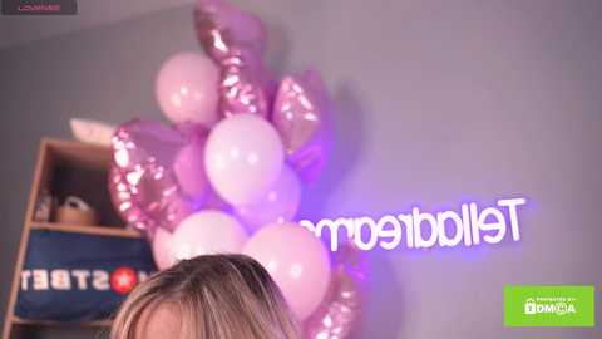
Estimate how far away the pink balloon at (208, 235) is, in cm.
142.3
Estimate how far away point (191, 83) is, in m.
1.66
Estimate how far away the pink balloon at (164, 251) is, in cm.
156.9
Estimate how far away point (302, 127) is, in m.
1.50
